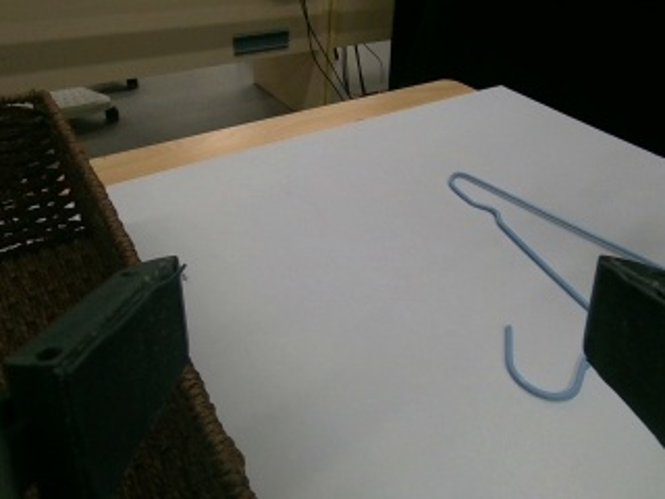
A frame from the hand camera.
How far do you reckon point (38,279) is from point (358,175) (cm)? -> 29.5 cm.
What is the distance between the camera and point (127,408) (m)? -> 0.072 m.
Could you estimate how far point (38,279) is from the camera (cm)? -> 32.5 cm.
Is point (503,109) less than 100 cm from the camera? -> Yep.
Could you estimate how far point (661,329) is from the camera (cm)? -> 7.3 cm.
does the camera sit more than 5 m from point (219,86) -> Nope.
